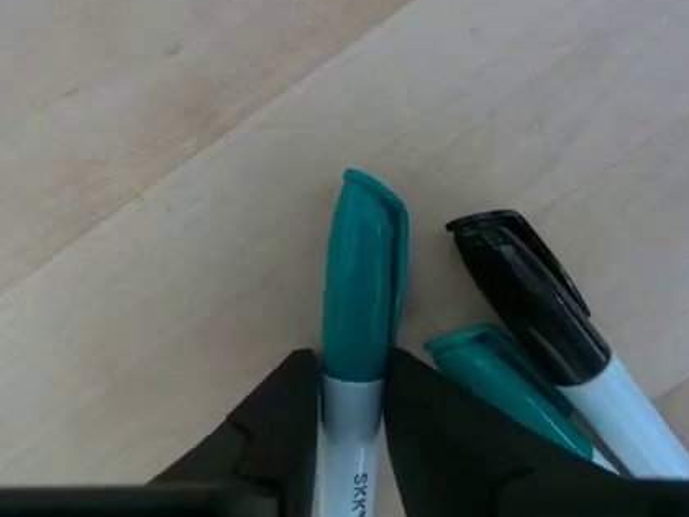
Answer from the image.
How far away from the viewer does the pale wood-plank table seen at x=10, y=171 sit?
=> approximately 10.0 cm
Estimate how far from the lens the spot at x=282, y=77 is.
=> approximately 9.9 cm
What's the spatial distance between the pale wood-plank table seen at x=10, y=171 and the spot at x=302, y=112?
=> approximately 6.0 cm
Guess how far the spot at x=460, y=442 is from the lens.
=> approximately 6.8 cm
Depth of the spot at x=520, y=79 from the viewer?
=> approximately 10.1 cm
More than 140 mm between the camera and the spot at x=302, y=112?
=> no
